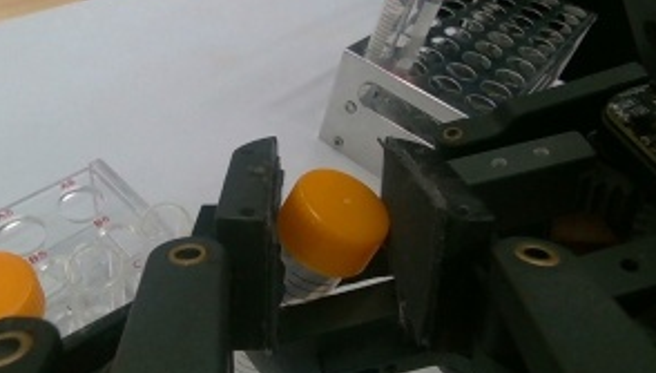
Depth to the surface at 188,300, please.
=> 6.1 centimetres
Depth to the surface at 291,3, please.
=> 48.8 centimetres
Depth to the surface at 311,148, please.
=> 33.9 centimetres
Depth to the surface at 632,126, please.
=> 12.7 centimetres
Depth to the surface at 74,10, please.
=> 39.2 centimetres
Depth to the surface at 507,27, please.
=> 37.0 centimetres
